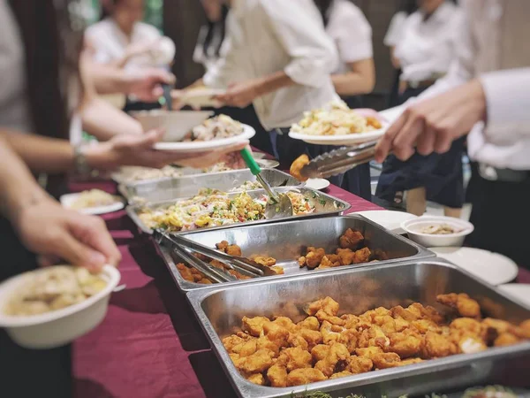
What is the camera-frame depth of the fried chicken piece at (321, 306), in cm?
129.7
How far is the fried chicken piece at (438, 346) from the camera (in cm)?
103.0
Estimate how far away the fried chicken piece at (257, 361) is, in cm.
110.0
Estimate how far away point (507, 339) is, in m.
0.910
